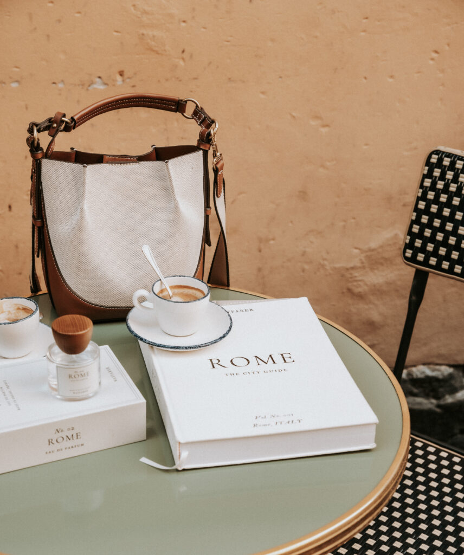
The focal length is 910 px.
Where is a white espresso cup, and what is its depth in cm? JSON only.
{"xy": [176, 306], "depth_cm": 106.4}
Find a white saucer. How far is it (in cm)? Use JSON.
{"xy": [180, 343], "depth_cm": 106.6}
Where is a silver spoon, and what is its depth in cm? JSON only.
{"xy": [155, 266], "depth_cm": 114.1}
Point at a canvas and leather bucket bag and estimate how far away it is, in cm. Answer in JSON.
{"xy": [122, 212], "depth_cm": 118.1}
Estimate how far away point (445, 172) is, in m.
1.390
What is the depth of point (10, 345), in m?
1.048
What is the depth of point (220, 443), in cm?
94.9
